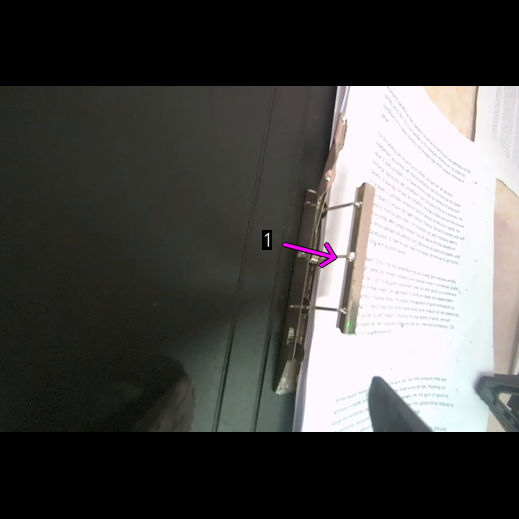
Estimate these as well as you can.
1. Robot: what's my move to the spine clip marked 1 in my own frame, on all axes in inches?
1.1 inches to the right, 1.3 inches up and 1.6 inches forward, gripper frame.
